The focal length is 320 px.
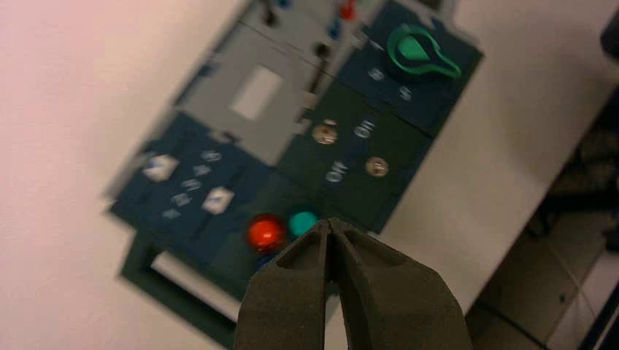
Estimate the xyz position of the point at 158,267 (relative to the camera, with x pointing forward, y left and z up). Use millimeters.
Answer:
(272, 130, -78)

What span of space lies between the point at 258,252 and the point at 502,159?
1.001 feet

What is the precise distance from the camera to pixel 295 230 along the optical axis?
0.859 feet

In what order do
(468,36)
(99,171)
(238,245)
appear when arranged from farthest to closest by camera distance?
1. (99,171)
2. (468,36)
3. (238,245)

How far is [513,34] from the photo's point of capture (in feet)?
1.294

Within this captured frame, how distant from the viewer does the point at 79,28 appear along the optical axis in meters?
0.383

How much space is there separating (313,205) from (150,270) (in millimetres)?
149

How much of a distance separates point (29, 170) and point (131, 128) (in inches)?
4.84

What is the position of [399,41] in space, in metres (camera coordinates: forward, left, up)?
(0.275, -0.079, 0.119)

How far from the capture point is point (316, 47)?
0.958ft

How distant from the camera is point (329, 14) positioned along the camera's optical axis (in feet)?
0.976

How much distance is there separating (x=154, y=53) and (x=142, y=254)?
0.818 feet

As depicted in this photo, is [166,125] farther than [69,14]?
No

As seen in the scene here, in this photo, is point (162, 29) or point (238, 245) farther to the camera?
point (162, 29)

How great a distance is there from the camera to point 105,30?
38.4cm

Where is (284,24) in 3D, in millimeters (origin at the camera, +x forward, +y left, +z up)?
(296, 23, 144)

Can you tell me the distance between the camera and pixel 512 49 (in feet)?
1.286

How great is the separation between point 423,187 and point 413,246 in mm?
69

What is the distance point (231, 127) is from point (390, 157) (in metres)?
0.144

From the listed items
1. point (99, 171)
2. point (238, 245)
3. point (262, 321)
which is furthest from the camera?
point (99, 171)

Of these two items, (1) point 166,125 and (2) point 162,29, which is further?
(2) point 162,29

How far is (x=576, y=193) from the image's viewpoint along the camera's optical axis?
1.693 feet

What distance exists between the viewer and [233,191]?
0.896 feet
